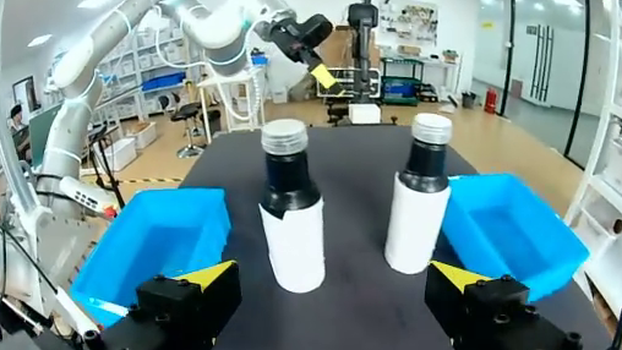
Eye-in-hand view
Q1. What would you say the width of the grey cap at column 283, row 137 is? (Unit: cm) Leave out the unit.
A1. 3.6

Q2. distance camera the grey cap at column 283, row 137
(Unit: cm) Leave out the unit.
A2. 20.0

